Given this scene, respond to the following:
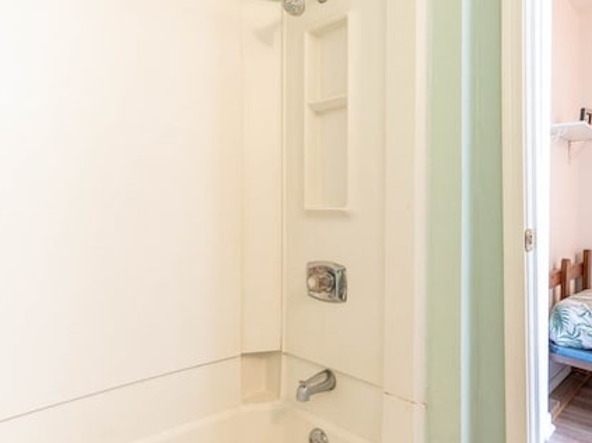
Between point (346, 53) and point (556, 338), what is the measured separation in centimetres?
236

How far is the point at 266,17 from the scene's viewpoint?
1.46 meters

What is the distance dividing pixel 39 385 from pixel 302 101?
3.75 feet

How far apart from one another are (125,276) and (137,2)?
2.68 feet

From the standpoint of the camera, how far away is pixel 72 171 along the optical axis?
1.12m

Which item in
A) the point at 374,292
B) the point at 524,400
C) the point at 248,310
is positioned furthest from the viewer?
the point at 248,310

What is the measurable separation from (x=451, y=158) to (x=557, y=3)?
9.29ft

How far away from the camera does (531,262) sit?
1012 millimetres

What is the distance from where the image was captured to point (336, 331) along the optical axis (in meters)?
1.32

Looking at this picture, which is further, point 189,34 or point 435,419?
point 189,34

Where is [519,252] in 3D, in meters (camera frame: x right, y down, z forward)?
(0.56, 0.08, 1.00)

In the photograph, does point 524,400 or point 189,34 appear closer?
point 524,400

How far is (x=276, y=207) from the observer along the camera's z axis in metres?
1.51

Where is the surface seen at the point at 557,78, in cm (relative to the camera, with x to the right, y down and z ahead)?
(195, -106, 294)

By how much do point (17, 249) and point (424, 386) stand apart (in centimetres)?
112

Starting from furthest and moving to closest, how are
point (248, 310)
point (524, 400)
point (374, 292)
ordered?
point (248, 310) > point (374, 292) > point (524, 400)

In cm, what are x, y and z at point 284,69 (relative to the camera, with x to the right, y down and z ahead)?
(-4, -56, 148)

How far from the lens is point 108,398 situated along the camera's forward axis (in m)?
1.20

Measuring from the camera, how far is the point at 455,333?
106 centimetres

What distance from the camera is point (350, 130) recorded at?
1250mm

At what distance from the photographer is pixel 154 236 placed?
4.15 feet

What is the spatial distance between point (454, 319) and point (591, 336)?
6.60ft

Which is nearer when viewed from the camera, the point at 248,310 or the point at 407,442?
the point at 407,442
